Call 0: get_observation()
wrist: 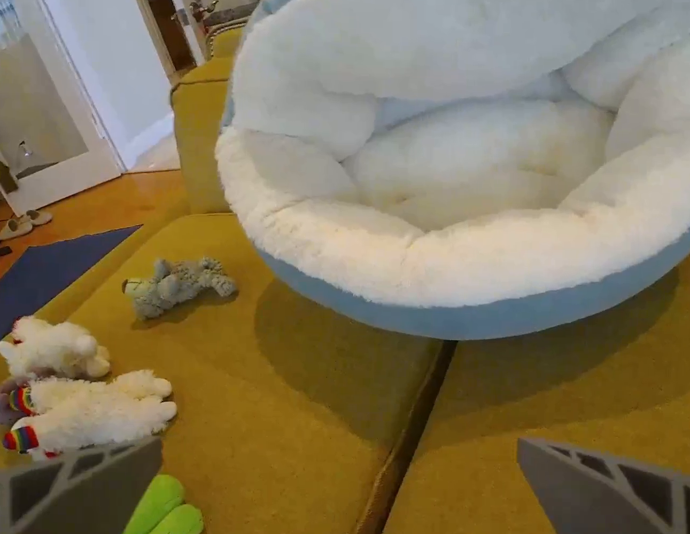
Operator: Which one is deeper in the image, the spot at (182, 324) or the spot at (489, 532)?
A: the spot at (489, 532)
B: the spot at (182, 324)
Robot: B
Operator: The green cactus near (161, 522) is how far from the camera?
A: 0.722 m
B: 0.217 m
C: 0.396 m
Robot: C
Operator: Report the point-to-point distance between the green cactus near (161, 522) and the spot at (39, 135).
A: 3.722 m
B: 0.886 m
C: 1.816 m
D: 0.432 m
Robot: A
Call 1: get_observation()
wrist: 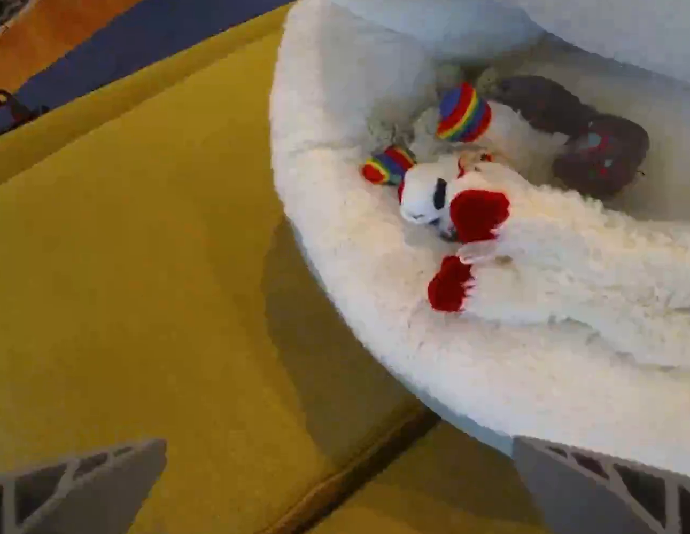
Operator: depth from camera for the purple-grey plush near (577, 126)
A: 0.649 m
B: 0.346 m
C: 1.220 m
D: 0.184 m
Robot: B
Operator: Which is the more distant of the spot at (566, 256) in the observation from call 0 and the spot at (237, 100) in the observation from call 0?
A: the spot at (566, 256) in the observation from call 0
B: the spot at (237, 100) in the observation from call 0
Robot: B
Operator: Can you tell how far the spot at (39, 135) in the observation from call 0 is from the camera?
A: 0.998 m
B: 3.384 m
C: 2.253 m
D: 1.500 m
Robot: B
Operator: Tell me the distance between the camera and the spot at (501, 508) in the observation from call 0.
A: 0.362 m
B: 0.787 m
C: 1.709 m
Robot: A
